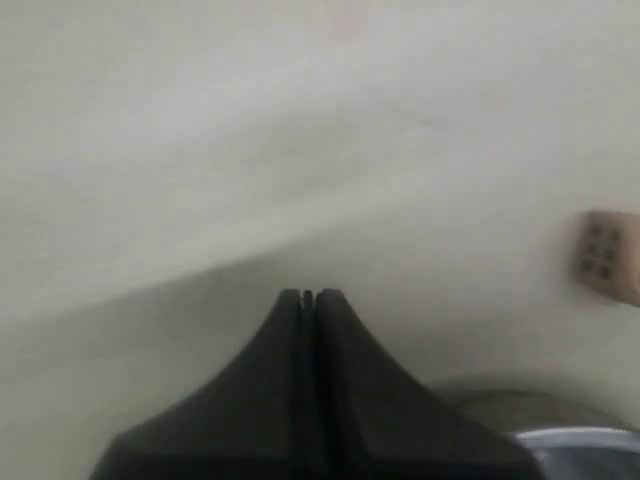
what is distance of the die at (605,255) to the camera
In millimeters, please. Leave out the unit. 174
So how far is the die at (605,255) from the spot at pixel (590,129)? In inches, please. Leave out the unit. 2
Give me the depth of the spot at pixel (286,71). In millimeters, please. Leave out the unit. 180
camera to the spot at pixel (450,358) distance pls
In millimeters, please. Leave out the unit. 191
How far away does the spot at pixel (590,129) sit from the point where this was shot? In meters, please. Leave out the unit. 0.18
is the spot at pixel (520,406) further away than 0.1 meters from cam yes
